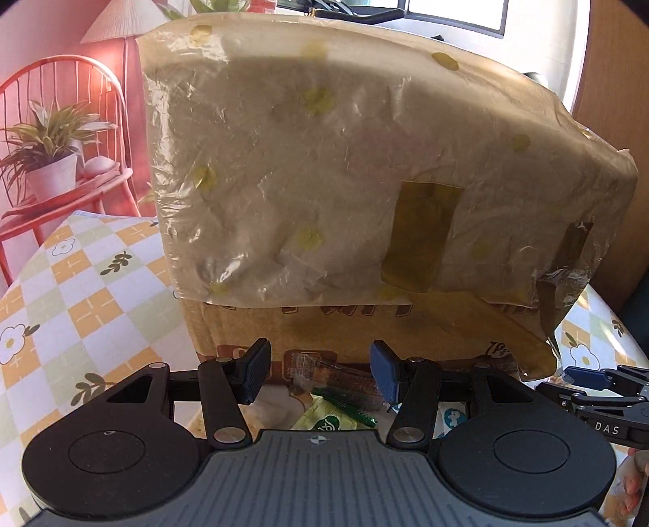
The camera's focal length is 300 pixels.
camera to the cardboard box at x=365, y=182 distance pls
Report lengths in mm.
113 millimeters
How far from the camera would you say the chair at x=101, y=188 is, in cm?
57.6 centimeters
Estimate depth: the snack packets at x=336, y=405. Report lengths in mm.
195 millimeters
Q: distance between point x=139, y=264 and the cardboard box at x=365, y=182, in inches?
11.7 inches
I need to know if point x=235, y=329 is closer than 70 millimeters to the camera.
no
